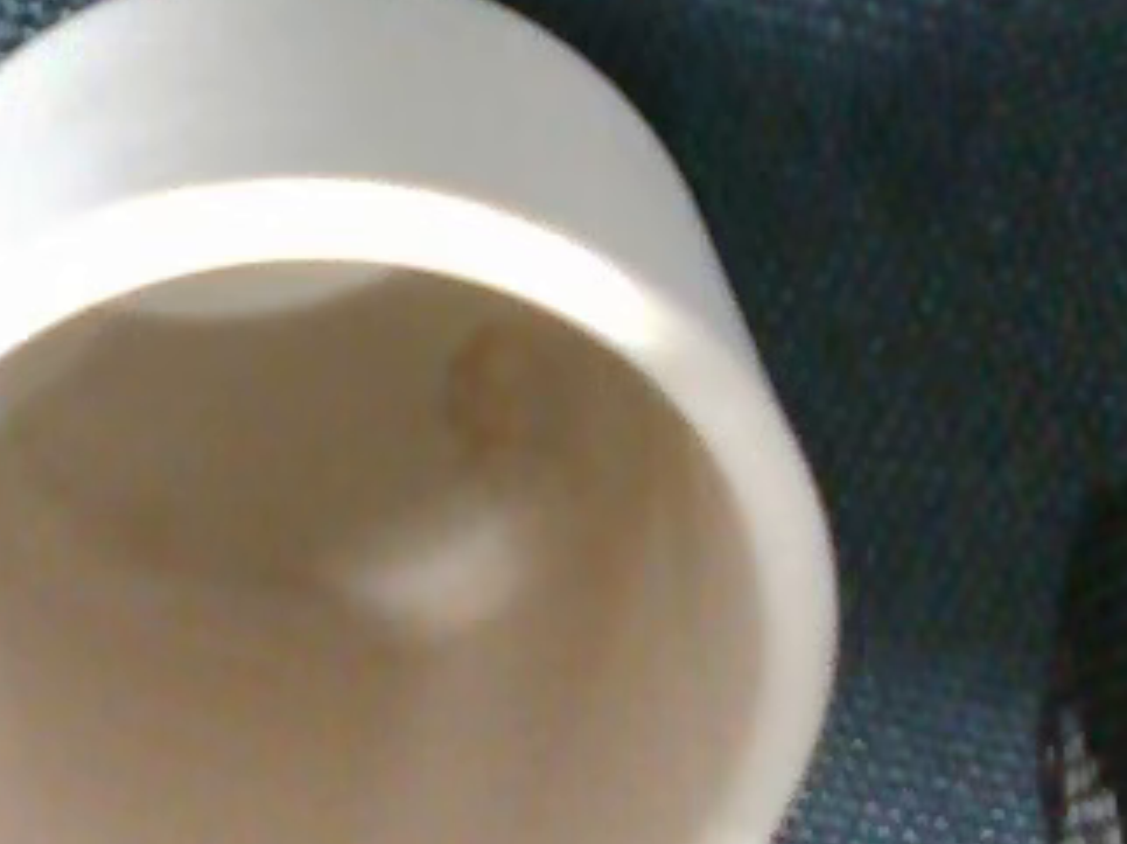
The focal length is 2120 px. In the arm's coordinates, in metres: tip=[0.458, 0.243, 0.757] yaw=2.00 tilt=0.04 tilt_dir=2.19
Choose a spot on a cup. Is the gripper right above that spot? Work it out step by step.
Cup: at (302, 551)
Where the gripper would land: (364, 464)
Offset right in the picture ~ -0.004 m
Offset up in the picture ~ -0.006 m
Picture right, in the arm's axes = (cos(yaw), sin(yaw)) = (cos(2.00), sin(2.00)) = (-0.416, 0.909)
Picture up, in the arm's axes = (-sin(yaw), cos(yaw)) = (-0.909, -0.416)
Move = offset right * picture right + offset up * picture up = -0.004 * (-0.416, 0.909) + (-0.006) * (-0.909, -0.416) = (0.007, -0.001) m
New position = tip + move = (0.458, 0.243) + (0.007, -0.001) = (0.465, 0.242) m
Distance to move = sqrt(0.007**2 + (-0.001)**2) = 0.007 m
Lined up (within 0.02 m)? 0.007 < 0.02, so yes
